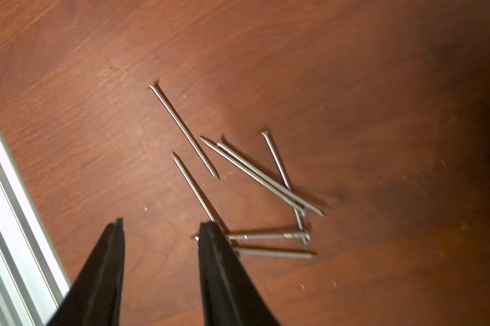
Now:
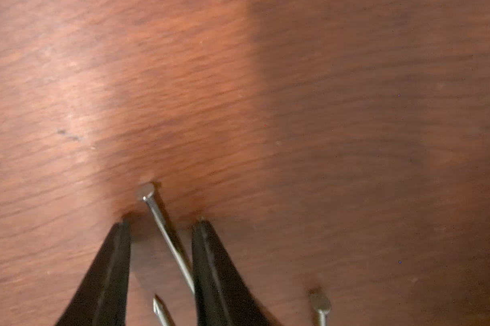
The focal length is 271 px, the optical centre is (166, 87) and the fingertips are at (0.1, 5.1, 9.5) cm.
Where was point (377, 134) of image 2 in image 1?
[259, 24]
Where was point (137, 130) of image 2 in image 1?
[143, 57]
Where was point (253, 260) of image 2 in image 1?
[219, 116]
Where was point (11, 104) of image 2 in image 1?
[89, 60]
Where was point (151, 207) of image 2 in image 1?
[157, 95]
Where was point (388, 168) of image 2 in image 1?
[273, 41]
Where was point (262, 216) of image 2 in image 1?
[215, 87]
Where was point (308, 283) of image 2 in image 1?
[256, 125]
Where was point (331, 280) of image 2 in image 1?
[269, 119]
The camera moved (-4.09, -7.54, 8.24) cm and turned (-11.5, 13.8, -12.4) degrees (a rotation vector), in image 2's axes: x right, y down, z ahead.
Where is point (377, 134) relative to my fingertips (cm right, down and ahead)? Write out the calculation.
In image 1: (259, 24)
Lens distortion: small
With the camera's turn undone = (259, 24) rotated by (11.5, -13.8, 12.4) degrees = (211, -16)
Parallax in x = 211 - 377 = -166 px
Pixels from centre = 211 - 166 = 45 px
Depth = (focal length * move right - pixels from centre * move ahead) / parallax = (271 * (-4.09) - 45 * 8.24) / (-166) = (-1108.39 - 370.8) / (-166) = -1479.19 / (-166) = 8.9 cm
Right of the camera ~ 7.0 cm
Down from the camera ~ 1.4 cm
From the fingertips = (right, down, depth) - fingertips = (7.0, 1.4, 8.9) - (0.1, 5.1, 9.5) = (6.9, -3.7, -0.6) cm
Between the fingers? no
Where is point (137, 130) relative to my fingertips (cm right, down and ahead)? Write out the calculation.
In image 1: (143, 57)
Lens distortion: small
With the camera's turn undone = (143, 57) rotated by (11.5, -13.8, 12.4) degrees = (86, -15)
Parallax in y = -15 - 130 = -145 px
Pixels from centre = -15 - 87 = -102 px
Depth = (focal length * move down - pixels from centre * move ahead) / parallax = (271 * (-7.54) - (-102) * 8.24) / (-145) = (-2043.34 - (-840.48)) / (-145) = -1202.86 / (-145) = 8.3 cm
Right of the camera = (x - centre x) * depth / focal length = (137 - 166) * 8.3 / 271 = -0.9 cm
Down from the camera = (y - centre y) * depth / focal length = (130 - 87) * 8.3 / 271 = 1.3 cm
From the fingertips = (right, down, depth) - fingertips = (-0.9, 1.3, 8.3) - (0.1, 5.1, 9.5) = (-1.0, -3.8, -1.2) cm
Between the fingers? no
